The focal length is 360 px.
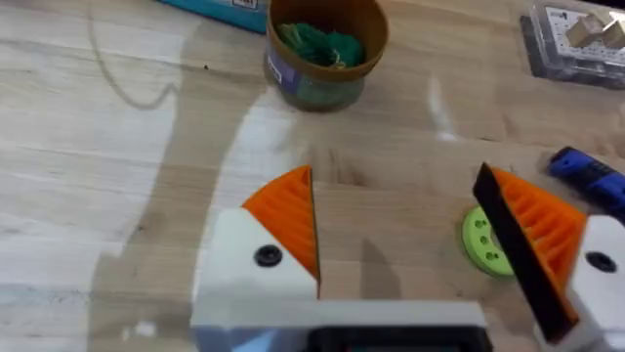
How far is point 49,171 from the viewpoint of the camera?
34.3cm

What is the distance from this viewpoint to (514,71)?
46.8cm

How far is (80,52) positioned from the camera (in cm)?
38.0

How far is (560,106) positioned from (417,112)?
0.200 metres

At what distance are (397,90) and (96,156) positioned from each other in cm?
34.1

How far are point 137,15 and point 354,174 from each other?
302mm

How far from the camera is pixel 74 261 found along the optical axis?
0.320m

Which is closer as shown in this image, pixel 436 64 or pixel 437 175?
pixel 437 175

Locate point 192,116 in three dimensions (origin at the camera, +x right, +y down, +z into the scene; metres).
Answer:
(-0.124, -0.066, 0.377)

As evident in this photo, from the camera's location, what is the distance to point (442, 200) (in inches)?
15.60

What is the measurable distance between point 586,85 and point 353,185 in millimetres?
365

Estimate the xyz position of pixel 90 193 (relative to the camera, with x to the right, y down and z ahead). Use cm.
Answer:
(-21.2, 1.3, 34.3)

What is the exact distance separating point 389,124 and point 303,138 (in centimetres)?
10.7

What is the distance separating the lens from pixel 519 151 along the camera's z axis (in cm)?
43.3

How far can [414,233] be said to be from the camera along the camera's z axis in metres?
0.380

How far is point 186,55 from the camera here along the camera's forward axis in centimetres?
39.6

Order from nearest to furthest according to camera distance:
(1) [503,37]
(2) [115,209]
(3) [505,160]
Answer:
1. (2) [115,209]
2. (3) [505,160]
3. (1) [503,37]

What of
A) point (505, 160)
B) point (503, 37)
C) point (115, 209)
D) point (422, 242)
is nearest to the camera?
point (115, 209)

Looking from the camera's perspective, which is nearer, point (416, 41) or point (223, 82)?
point (223, 82)

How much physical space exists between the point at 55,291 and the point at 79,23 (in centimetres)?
27.9

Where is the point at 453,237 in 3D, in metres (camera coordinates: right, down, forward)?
(0.156, 0.062, 0.384)

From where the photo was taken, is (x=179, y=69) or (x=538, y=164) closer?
(x=179, y=69)

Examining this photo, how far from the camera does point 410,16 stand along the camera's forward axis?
0.458 meters
